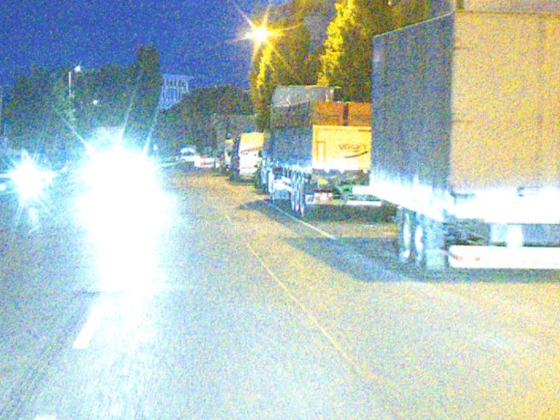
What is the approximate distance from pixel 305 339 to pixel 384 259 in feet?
30.9

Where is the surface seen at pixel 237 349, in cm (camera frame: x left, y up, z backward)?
(34, -104, -1082)

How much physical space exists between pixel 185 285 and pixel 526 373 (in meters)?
6.94

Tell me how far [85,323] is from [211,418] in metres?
4.61

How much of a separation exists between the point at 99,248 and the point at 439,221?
640cm

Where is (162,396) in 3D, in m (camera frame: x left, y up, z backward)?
(0.75, -1.13, -8.80)

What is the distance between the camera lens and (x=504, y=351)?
1098 cm

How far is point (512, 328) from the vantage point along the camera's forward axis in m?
12.4

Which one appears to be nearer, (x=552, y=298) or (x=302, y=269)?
(x=552, y=298)

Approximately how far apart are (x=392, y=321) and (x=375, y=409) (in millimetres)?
4472

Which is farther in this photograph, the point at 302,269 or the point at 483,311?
the point at 302,269

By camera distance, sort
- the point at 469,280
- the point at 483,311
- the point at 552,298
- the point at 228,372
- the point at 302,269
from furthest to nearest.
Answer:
1. the point at 302,269
2. the point at 469,280
3. the point at 552,298
4. the point at 483,311
5. the point at 228,372

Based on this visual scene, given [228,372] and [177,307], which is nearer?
[228,372]

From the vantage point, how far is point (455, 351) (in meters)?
10.9

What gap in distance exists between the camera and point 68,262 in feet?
66.8

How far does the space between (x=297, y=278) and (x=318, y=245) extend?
21.6 feet

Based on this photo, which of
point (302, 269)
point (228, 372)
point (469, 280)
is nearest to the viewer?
point (228, 372)

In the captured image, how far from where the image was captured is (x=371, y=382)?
9.42 m

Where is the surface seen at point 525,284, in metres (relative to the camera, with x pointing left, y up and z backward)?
(-2.95, -0.85, -16.79)

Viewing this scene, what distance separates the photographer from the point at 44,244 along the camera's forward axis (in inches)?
953

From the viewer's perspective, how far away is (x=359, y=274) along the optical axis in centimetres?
1813

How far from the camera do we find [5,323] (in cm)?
1252

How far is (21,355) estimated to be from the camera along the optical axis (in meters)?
10.5
